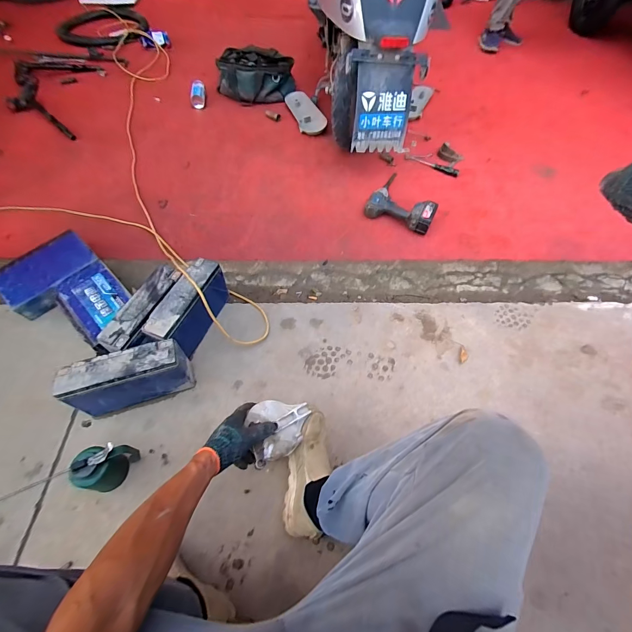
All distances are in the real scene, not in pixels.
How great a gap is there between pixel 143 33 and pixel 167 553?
2.653 m

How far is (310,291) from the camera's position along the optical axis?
1.141 metres

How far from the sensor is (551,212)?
1327 millimetres

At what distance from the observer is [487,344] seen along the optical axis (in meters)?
1.036

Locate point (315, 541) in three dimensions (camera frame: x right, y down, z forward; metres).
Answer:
(-0.002, 0.529, 0.757)

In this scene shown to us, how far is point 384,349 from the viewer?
3.324 ft

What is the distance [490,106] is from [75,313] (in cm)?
222.4

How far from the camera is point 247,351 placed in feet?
3.289

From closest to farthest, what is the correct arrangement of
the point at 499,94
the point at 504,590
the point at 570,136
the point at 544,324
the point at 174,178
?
the point at 504,590, the point at 544,324, the point at 174,178, the point at 570,136, the point at 499,94

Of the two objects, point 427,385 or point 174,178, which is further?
point 174,178

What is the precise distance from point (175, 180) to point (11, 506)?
44.68 inches

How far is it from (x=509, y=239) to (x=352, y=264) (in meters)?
0.619

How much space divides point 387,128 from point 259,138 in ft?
2.119

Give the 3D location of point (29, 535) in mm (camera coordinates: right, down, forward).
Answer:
(-725, 555, 816)

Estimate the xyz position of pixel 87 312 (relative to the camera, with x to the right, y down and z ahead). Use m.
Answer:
(-0.722, -0.011, 1.022)

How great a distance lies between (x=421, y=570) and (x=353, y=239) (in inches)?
41.17

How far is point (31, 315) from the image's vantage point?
1.111 metres

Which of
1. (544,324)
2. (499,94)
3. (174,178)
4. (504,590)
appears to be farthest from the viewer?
(499,94)

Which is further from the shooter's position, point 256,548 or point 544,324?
point 544,324

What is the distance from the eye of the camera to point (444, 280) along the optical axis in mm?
1169

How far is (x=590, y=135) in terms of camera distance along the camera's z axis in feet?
5.556

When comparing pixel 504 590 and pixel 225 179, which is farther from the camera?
pixel 225 179

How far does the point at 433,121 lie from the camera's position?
1645 millimetres
